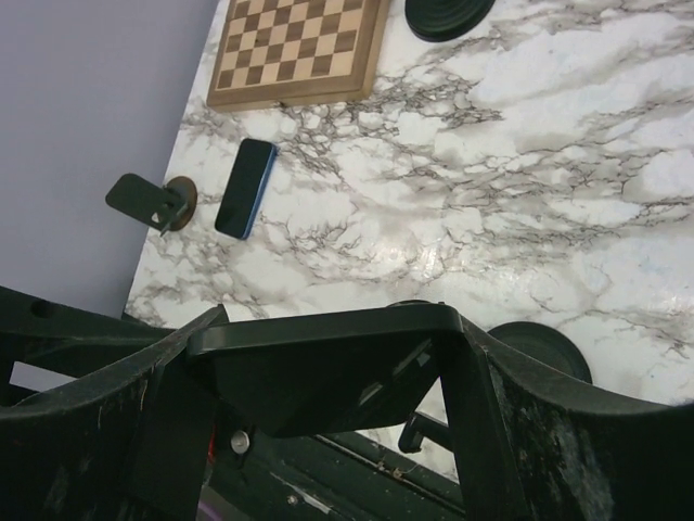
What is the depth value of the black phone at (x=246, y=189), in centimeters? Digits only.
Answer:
61.8
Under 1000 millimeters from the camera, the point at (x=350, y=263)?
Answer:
Yes
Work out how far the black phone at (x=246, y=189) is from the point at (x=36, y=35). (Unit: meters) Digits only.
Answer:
0.356
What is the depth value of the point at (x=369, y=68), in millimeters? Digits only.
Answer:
539
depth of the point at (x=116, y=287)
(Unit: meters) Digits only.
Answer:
0.753
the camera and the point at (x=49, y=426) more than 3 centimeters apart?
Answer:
Yes
